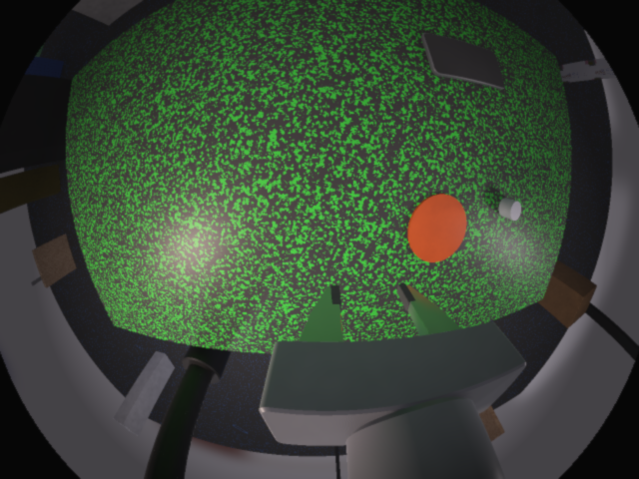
I want to know how far the cylinder at (510, 209) is from the camera. Write numbers in words.

twenty-one centimetres

Range to the phone at (461, 61)? Write numbers in words.

sixteen centimetres

How far do you reckon the phone at (461, 61) is from the cylinder at (510, 209)? Write numbers in words.

twenty-two centimetres

Q: distance between the spot at (247, 138) and the coaster at (436, 228)? Write numbers in words.

twenty-six centimetres

Distance to the spot at (111, 301) exceeds distance to the spot at (166, 120) by how much? Write numbers in words.

ten centimetres

Is the spot at (417, 114) less than 33 centimetres out from the lens?

yep

